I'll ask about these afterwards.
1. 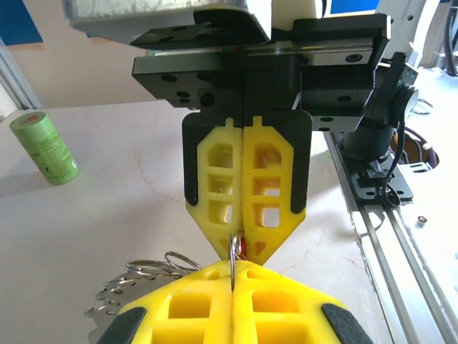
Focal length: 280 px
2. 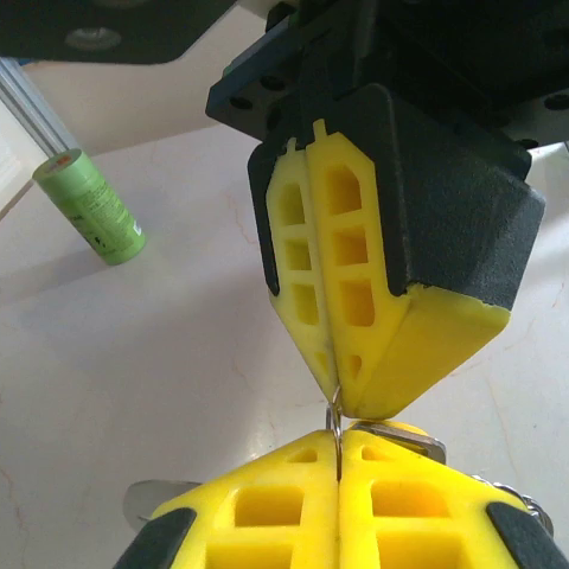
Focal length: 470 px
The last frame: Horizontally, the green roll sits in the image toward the left.
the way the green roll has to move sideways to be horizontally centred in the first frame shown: right.
